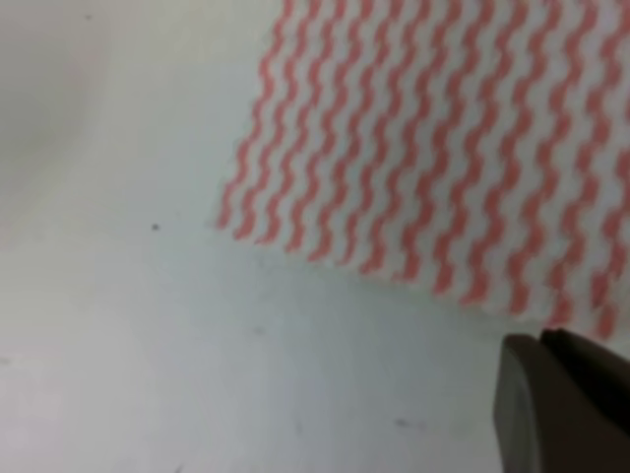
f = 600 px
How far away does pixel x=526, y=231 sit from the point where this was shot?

22.8 cm

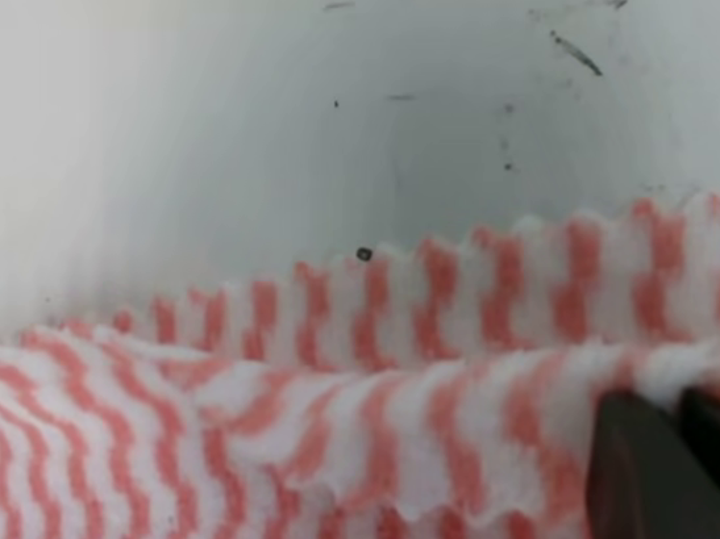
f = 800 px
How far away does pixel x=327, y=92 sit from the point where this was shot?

18.8 cm

